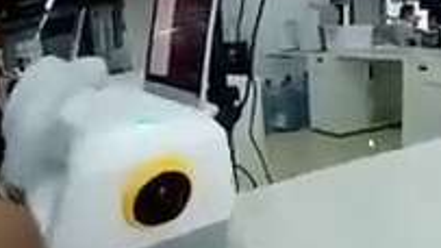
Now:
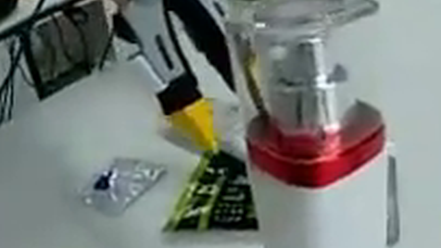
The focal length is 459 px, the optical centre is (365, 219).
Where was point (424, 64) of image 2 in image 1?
out of view
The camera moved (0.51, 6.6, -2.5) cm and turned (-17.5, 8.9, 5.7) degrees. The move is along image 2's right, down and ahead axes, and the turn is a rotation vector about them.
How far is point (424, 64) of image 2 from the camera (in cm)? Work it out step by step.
Match in image 1: out of view, so can't triangulate
Depth by eye ~ 49.5 cm
